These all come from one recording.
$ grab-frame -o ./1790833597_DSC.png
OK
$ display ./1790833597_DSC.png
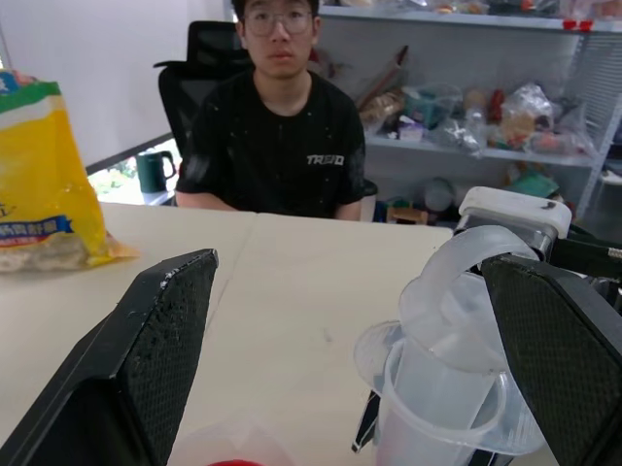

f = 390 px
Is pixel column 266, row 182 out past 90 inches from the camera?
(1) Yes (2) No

(2)

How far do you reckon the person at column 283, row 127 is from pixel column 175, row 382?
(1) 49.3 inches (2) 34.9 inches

(2)

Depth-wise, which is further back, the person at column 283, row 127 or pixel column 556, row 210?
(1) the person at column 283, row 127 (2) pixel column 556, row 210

(1)

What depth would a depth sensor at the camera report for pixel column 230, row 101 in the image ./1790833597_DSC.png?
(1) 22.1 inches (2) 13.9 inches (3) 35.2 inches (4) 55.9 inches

(3)

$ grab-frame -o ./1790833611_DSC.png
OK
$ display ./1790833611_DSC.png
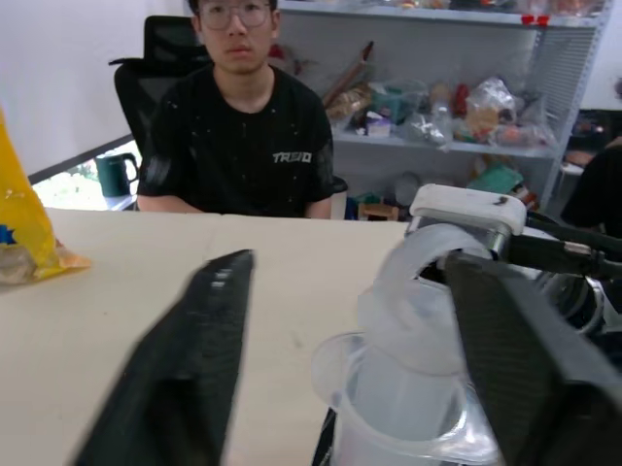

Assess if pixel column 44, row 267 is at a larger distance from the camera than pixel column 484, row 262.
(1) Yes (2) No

(1)

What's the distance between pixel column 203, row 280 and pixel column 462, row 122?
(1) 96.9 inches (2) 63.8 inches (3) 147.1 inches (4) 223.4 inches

(2)

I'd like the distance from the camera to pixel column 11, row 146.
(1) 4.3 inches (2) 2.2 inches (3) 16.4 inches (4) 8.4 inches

(3)

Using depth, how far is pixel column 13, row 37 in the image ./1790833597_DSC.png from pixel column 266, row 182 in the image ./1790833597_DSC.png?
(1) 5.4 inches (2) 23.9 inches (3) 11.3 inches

(2)

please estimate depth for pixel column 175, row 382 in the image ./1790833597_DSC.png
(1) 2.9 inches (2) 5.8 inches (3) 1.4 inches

(1)

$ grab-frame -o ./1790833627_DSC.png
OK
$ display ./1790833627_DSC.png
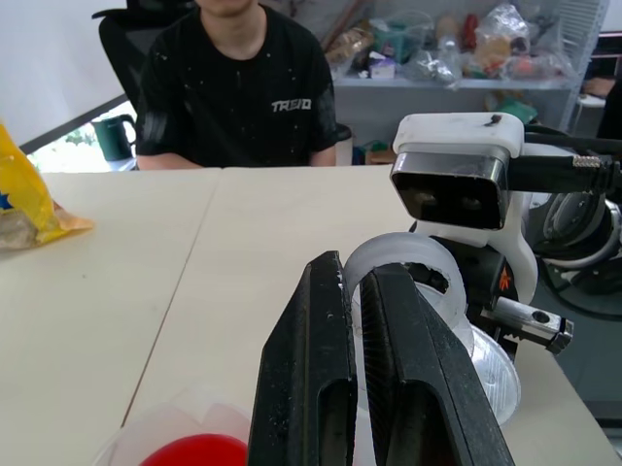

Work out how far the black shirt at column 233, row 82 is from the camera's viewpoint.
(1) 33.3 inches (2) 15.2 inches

(1)

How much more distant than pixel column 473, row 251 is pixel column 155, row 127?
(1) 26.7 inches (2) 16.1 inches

(1)

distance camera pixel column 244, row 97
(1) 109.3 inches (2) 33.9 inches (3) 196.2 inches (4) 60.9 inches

(2)

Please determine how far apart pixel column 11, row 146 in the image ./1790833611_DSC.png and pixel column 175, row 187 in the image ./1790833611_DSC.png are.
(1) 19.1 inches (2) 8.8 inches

(1)

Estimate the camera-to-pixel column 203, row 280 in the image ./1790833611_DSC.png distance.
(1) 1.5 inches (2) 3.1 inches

(2)

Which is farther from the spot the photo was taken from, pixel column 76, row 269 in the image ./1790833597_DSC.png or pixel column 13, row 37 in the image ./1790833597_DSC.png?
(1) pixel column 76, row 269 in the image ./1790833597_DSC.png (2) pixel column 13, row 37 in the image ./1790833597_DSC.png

(2)

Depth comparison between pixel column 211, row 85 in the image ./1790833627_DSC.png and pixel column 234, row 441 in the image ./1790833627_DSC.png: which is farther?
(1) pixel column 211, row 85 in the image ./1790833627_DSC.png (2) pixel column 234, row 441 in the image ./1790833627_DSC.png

(1)

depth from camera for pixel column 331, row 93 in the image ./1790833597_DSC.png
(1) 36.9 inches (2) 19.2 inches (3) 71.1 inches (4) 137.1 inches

(1)

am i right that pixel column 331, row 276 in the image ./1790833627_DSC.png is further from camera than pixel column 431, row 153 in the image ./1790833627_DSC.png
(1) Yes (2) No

(2)

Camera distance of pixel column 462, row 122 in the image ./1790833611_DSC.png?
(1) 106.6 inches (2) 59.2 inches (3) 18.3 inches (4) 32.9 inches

(2)

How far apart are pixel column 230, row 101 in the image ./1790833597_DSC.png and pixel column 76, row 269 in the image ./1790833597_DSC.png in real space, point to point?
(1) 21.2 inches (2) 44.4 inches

(1)

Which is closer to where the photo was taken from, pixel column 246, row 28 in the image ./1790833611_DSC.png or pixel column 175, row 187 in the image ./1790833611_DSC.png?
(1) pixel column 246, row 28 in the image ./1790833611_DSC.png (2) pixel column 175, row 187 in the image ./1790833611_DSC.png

(1)

